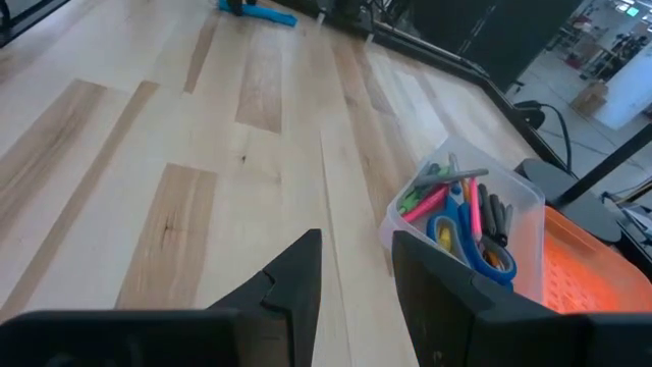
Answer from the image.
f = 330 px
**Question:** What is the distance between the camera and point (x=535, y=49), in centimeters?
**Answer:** Approximately 364.2 cm.

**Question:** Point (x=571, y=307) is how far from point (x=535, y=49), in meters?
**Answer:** 4.247 m or so.

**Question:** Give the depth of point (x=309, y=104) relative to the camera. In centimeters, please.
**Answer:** Point (x=309, y=104) sits about 39.4 cm away.

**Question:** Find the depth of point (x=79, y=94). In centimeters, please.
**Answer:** The depth is 26.0 cm.

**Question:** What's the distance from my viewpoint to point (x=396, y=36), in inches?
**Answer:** Roughly 28.0 in from the viewpoint.

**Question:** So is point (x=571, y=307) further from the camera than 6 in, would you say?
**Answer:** Yes

